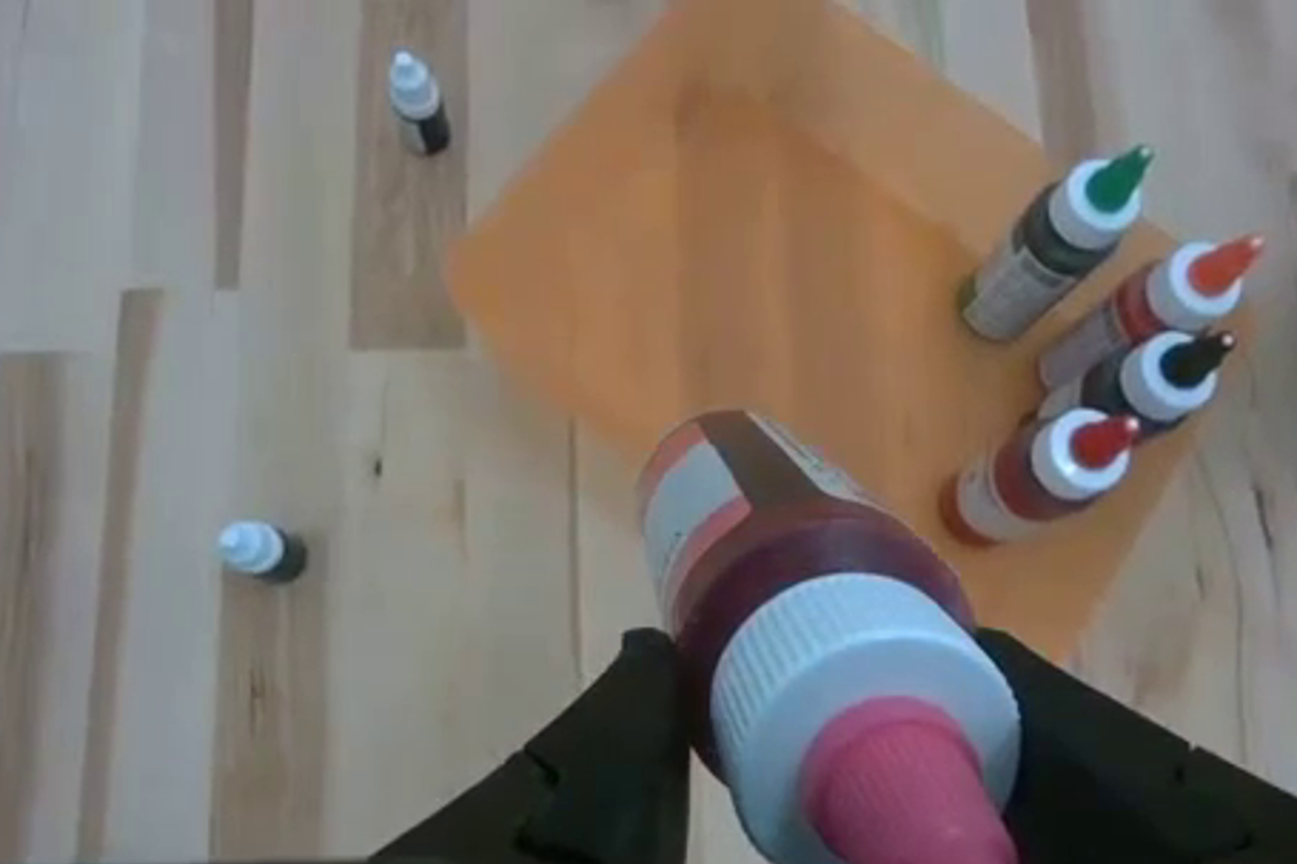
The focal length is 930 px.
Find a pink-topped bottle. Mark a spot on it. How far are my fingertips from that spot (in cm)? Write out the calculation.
Where the fingertips would meet: at (824, 664), depth ≈ 10.9 cm
Pink-topped bottle: at (856, 705), depth ≈ 8.3 cm
Ahead = object depth − fingertip depth = 8.3 − 10.9 = -2.6 cm
Right of the fingertips ≈ 0.0 cm
Down from the fingertips ≈ -0.1 cm
Total distance = √(ahead² + right² + down²) = √((-2.6)² + 0.0² + (-0.1)²) = 2.6 cm
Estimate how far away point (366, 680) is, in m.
0.344
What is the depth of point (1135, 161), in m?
0.299
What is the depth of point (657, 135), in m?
0.403
